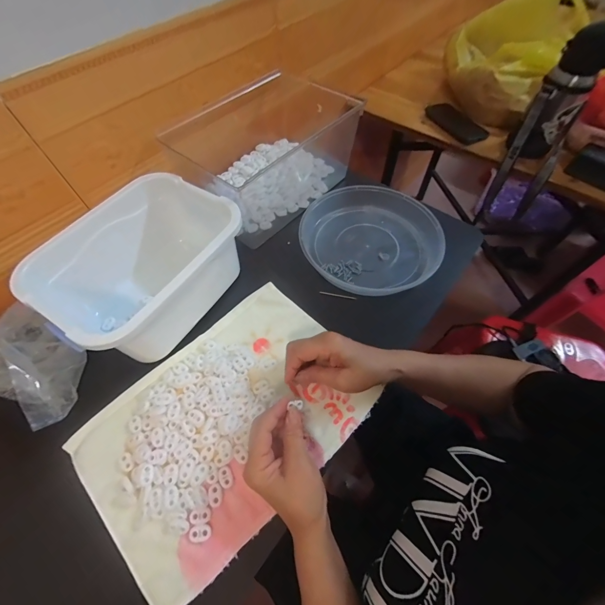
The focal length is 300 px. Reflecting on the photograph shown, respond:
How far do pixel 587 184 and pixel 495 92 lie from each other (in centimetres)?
30.3

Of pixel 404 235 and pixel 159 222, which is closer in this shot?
pixel 159 222

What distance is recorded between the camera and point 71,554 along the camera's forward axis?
1.248ft

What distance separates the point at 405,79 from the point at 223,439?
1117 mm

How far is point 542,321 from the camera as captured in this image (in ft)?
3.677

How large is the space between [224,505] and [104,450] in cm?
16.4

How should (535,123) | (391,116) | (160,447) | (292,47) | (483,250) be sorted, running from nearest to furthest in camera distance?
(160,447) → (292,47) → (535,123) → (391,116) → (483,250)

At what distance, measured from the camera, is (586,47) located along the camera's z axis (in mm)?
503

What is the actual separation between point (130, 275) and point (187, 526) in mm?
371

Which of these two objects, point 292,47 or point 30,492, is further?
point 292,47

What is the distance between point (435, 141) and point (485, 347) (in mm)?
536

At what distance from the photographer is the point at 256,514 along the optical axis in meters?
0.325

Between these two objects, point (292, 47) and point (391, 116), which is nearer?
point (292, 47)

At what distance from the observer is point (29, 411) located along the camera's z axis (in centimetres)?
30.8

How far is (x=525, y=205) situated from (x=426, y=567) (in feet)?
2.743

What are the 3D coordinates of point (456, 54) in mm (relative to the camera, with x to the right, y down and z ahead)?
(391, -631, 752)

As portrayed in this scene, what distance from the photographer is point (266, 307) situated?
453mm

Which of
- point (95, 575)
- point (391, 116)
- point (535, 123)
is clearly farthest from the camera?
point (391, 116)

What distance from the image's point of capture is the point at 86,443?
364mm

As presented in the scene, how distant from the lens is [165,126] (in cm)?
49.9

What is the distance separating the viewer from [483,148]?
71.2 cm

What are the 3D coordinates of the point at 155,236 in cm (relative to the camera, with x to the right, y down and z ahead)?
(-24.7, -11.0, 49.6)

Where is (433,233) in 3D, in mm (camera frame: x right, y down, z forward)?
(229, -121, 517)
